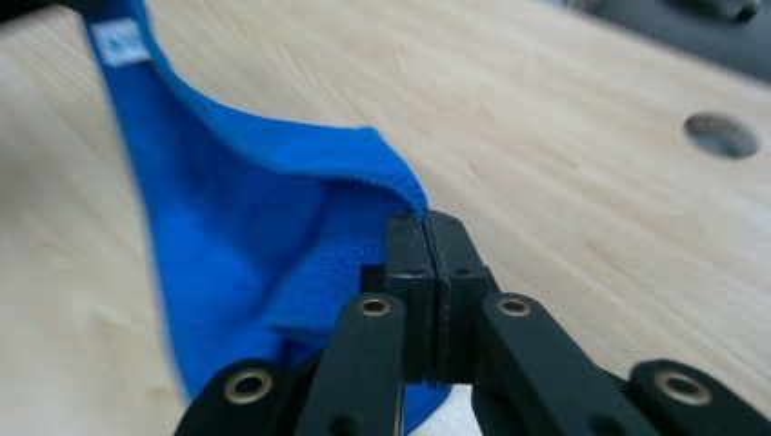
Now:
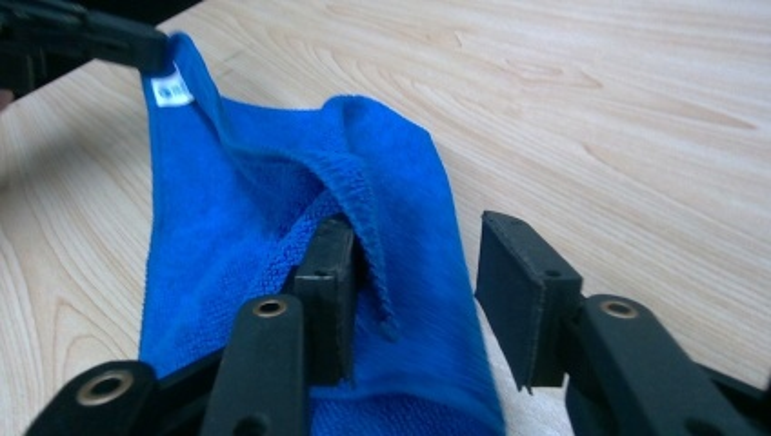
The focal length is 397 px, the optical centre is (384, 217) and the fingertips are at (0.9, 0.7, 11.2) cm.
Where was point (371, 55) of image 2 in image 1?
[325, 61]
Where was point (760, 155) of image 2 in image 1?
[577, 187]
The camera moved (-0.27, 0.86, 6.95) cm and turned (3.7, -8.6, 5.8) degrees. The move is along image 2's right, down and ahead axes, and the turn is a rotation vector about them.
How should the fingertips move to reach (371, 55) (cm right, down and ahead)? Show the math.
Match in image 1: (325, 61)
Lens distortion: small
Corrected for the turn = (325, 61) rotated by (-3.7, 8.6, -5.8) degrees = (372, 95)
Parallax in y = 95 - 55 = 40 px
Pixels from centre = 95 - 217 = -122 px
Depth = (focal length × move down - pixels from centre × move ahead) / parallax = (397 × 0.86 - (-122) × 6.95) / 40 = (341.42 - (-847.9)) / 40 = 1189.32 / 40 = 29.7 cm
Right of the camera = (x - centre x) × depth / focal length = (371 - 384) × 29.7 / 397 = -1.0 cm
Down from the camera = (y - centre y) × depth / focal length = (55 - 217) × 29.7 / 397 = -12.1 cm
From the fingertips = (right, down, depth) - fingertips = (-1.0, -12.1, 29.7) - (0.9, 0.7, 11.2) = (-1.9, -12.8, 18.5) cm
Between the fingers? no
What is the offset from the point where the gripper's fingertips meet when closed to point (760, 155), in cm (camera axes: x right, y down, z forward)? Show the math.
Match in image 1: (577, 187)
Lens distortion: small
Corrected for the turn = (577, 187) rotated by (-3.7, 8.6, -5.8) degrees = (653, 187)
Parallax in x = 653 - 760 = -107 px
Pixels from centre = 653 - 384 = 269 px
Depth = (focal length × move right - pixels from centre × move ahead) / parallax = (397 × (-0.27) - 269 × 6.95) / (-107) = (-107.19 - 1869.55) / (-107) = -1976.74 / (-107) = 18.5 cm
Right of the camera ≈ 17.7 cm
Down from the camera ≈ -2.9 cm
From the fingertips = (right, down, depth) - fingertips = (17.7, -2.9, 18.5) - (0.9, 0.7, 11.2) = (16.8, -3.6, 7.3) cm
Between the fingers? no
